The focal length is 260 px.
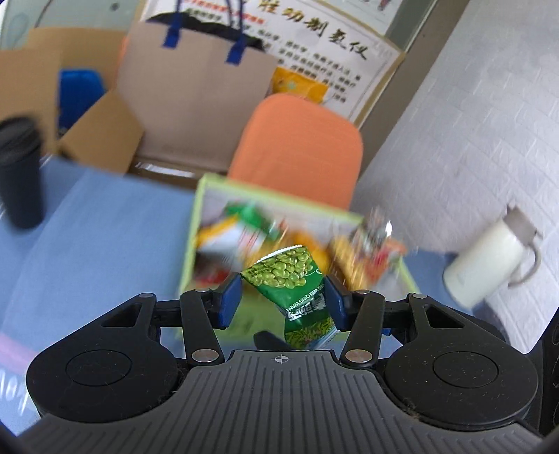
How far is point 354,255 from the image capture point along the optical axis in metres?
0.300

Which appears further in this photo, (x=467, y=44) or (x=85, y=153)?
(x=467, y=44)

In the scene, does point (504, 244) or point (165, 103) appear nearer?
point (504, 244)

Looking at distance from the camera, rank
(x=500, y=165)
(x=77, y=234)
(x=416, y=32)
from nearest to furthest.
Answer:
1. (x=77, y=234)
2. (x=500, y=165)
3. (x=416, y=32)

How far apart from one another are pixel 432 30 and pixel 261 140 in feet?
2.853

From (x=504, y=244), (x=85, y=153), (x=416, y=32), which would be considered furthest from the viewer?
(x=416, y=32)

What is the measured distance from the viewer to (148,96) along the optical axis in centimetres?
56.9

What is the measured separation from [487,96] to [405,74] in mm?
376

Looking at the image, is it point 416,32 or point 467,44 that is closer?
point 467,44

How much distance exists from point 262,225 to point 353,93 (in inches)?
34.23

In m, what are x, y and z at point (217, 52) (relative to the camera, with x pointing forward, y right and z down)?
(0.557, -0.170, -0.432)

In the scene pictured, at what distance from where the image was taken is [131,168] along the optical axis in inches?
25.01

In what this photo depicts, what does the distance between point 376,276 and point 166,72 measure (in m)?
0.664

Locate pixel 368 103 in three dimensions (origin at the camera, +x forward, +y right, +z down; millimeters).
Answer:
(956, 348, -479)

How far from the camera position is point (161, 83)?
0.561m

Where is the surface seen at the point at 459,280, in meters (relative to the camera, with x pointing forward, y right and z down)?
(0.499, 0.413, 0.142)

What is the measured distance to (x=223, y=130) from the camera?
700 mm

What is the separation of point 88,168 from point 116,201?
0.093 metres

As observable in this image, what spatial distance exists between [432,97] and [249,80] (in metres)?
0.704

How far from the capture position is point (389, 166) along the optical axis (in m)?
1.007

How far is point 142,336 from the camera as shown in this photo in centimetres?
6.3

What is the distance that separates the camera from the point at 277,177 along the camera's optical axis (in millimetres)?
675

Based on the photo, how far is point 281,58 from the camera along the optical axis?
794 millimetres
